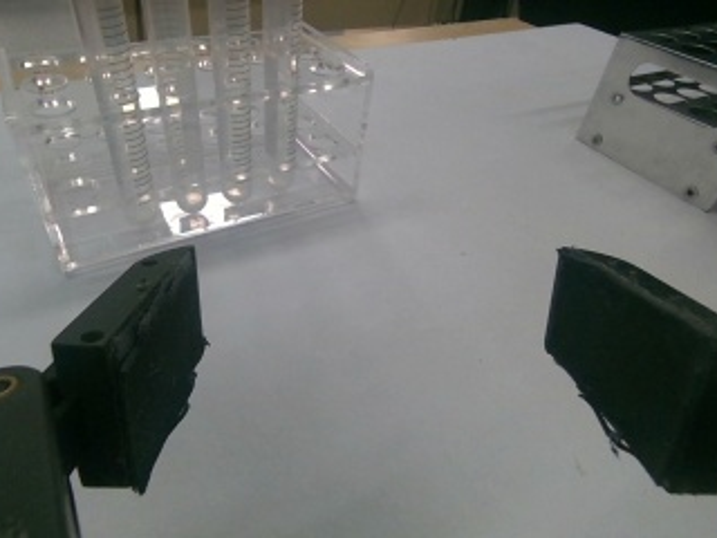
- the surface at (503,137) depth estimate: 14.1 in
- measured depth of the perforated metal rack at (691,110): 12.2 in
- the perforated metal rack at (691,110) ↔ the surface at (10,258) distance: 15.2 in
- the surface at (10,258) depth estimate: 8.4 in
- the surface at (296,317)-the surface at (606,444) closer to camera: The surface at (606,444)
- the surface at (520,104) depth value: 16.1 in
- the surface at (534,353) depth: 8.1 in
